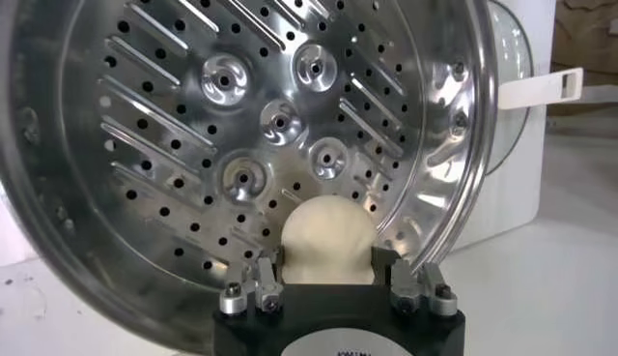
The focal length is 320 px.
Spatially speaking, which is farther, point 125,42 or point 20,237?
point 20,237

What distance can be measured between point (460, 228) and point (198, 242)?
20.4 centimetres

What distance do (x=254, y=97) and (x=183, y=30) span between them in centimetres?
6.3

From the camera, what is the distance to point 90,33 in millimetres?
187

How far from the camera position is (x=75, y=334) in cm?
35.5

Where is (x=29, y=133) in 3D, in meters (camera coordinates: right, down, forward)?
(-0.142, -0.023, 0.158)

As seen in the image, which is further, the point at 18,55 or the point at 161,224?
the point at 161,224

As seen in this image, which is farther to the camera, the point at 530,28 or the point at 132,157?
the point at 530,28

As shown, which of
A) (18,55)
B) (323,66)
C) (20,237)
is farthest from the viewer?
(20,237)

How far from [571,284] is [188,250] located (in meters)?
0.502

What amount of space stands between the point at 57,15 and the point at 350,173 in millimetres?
223

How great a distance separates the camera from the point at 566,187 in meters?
0.762

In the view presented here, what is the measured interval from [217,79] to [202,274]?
0.492 ft

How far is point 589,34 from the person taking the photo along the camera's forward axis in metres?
1.630

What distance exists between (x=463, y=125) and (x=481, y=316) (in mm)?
282

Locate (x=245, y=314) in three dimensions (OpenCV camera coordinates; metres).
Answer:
(-0.030, 0.060, 0.141)

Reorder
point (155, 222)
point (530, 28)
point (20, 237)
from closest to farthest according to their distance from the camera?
point (155, 222) → point (20, 237) → point (530, 28)

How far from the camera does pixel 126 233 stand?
0.728 feet

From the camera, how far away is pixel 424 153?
0.295 metres

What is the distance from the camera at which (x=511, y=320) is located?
1.282 ft

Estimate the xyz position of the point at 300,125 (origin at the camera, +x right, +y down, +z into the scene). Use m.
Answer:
(-0.010, -0.044, 0.256)

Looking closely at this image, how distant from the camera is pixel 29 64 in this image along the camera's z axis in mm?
162

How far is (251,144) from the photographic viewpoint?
0.244 metres
